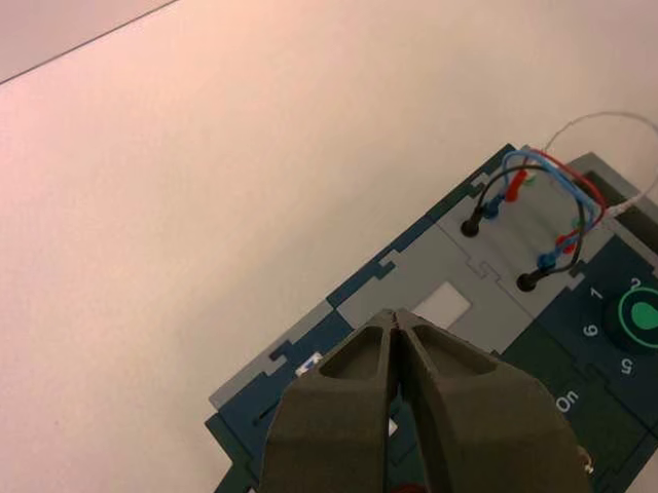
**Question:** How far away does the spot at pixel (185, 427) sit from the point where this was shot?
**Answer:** 35.6 cm.

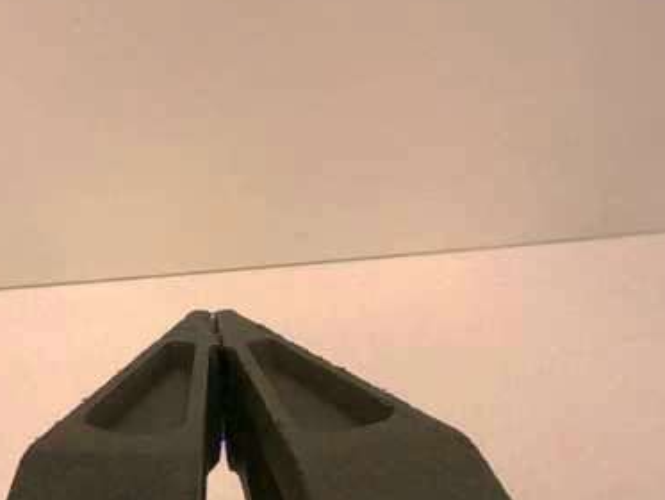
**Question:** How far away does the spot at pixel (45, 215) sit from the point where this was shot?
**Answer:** 61.6 cm.

